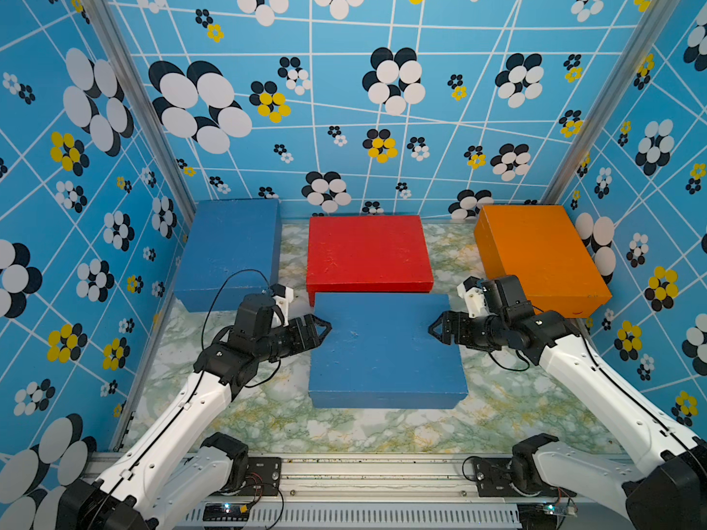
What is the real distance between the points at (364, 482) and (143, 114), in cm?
103.2
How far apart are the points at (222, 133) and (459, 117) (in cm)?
66.4
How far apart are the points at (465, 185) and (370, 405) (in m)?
0.742
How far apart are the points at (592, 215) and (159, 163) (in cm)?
124.4
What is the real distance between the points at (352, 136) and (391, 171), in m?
0.175
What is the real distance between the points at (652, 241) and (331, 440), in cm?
86.0
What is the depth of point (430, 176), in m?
1.134
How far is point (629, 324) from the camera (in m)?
0.867
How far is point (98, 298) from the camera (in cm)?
79.8
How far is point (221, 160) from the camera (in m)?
1.077
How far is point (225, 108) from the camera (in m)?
0.960
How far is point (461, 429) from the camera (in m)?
0.815
